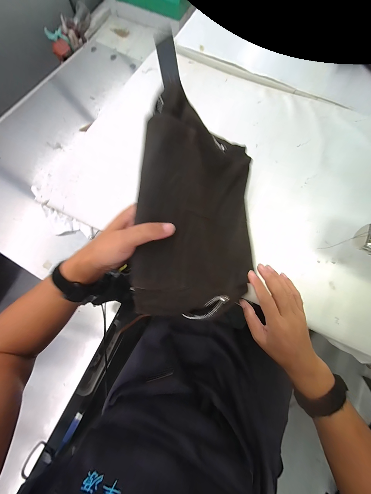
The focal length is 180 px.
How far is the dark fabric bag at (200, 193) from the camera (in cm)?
28.7
